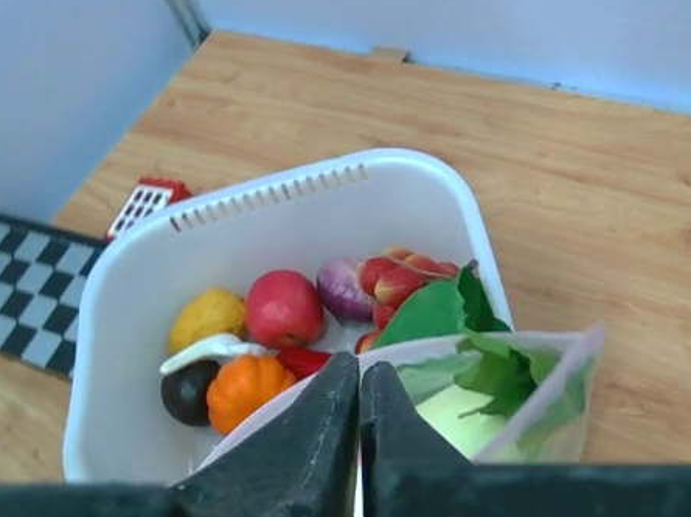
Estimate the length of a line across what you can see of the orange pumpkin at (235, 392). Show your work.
True size ≈ 7.4 cm
Endpoints: (209, 412), (278, 360)
Apparent size = √((278 - 209)² + (412 - 360)²) = 86 px
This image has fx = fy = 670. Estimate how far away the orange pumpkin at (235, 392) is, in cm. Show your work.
Distance from the camera = focal length · true size / apparent size = 670 · 7.4 / 86 = 57.7 cm
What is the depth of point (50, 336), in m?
0.701
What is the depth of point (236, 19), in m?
0.979
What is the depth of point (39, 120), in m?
0.859
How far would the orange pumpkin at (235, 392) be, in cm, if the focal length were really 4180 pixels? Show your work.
Distance from the camera = focal length · true size / apparent size = 4180 · 7.4 / 86 = 359.7 cm
